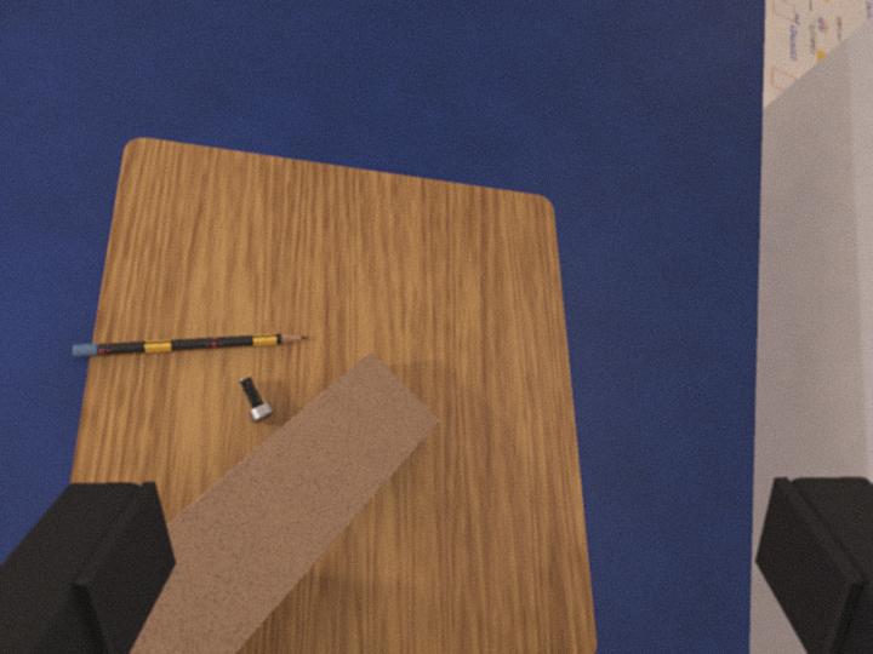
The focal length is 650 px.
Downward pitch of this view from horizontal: 64°
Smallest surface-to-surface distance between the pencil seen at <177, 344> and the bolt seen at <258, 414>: 22 mm
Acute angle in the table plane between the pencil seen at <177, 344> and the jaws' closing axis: 9°
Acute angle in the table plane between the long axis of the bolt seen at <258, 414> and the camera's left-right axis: 60°
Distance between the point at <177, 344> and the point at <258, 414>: 68 mm
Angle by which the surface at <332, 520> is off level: 22°
